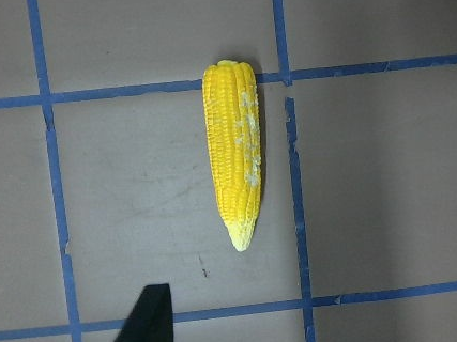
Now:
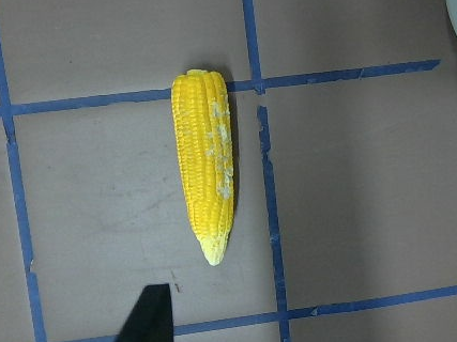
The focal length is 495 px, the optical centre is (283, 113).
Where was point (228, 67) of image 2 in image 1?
[257, 59]
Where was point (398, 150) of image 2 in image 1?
[423, 142]
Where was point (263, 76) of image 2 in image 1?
[291, 68]
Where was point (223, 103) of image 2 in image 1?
[252, 93]
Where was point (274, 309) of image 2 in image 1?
[298, 296]
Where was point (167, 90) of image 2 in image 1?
[199, 80]
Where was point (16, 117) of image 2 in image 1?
[55, 105]
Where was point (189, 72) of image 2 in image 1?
[220, 62]
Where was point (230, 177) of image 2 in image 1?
[258, 166]
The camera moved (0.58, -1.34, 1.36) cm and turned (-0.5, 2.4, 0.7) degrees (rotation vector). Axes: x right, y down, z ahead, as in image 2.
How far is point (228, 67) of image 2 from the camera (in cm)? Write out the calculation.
Match in image 1: (257, 59)
Lens distortion: small
Corrected for the turn = (257, 59) rotated by (0.5, -2.4, -0.7) degrees = (235, 55)
Shift in y = 55 − 67 = -12 px
Pixels from centre = 55 − 113 = -58 px
Depth = (focal length × move down − pixels from centre × move ahead) / shift = (495 × (-1.34) − (-58) × 1.36) / (-12) = (-663.3 − (-78.88)) / (-12) = -584.42 / (-12) = 48.7 cm
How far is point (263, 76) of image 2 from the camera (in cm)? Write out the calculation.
Match in image 1: (291, 68)
Lens distortion: small
Corrected for the turn = (291, 68) rotated by (0.5, -2.4, -0.7) degrees = (270, 64)
Shift in y = 64 − 76 = -12 px
Pixels from centre = 64 − 113 = -49 px
Depth = (focal length × move down − pixels from centre × move ahead) / shift = (495 × (-1.34) − (-49) × 1.36) / (-12) = (-663.3 − (-66.64)) / (-12) = -596.66 / (-12) = 49.7 cm
